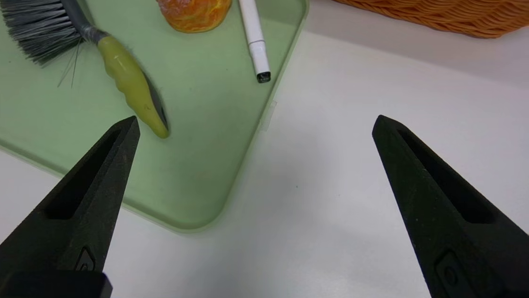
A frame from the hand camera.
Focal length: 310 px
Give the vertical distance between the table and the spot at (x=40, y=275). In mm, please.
It's 202 mm up.
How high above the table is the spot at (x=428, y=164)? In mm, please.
It's 172 mm up.
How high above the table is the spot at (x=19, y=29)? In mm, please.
Its height is 41 mm.
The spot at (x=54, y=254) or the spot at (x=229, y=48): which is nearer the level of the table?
The spot at (x=229, y=48) is lower.
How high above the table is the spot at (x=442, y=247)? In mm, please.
Its height is 180 mm.
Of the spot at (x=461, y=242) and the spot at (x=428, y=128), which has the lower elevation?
It's the spot at (x=428, y=128).
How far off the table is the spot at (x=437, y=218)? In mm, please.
Its height is 180 mm.
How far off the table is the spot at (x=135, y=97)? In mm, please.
It's 27 mm up.
